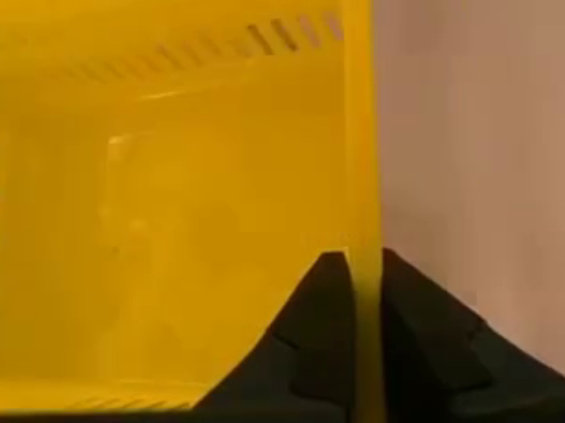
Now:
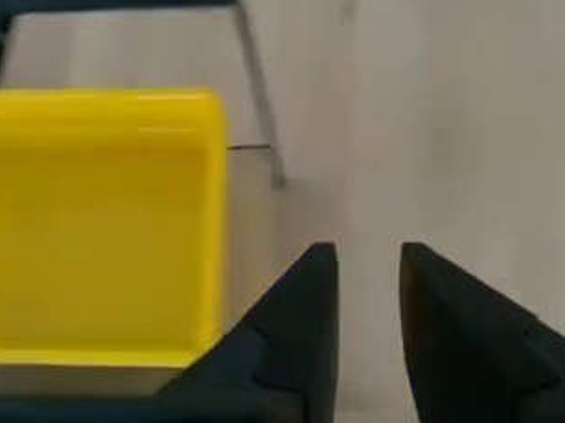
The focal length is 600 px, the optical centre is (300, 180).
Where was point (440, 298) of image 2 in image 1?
on the gripper
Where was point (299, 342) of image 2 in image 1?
on the gripper
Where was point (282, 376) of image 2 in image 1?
on the gripper
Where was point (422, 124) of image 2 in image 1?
out of view
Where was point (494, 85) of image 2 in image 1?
out of view
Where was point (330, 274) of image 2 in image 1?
on the gripper
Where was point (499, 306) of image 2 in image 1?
on the gripper
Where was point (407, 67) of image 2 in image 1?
out of view
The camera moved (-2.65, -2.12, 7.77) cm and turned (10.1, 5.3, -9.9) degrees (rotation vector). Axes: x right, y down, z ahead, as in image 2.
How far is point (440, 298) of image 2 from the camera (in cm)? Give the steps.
Same point in image 1: it moves with the camera, so can't triangulate
Estimated depth ≈ 8.2 cm
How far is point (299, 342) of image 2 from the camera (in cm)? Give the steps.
Same point in image 1: it moves with the camera, so can't triangulate
Estimated depth ≈ 7.0 cm
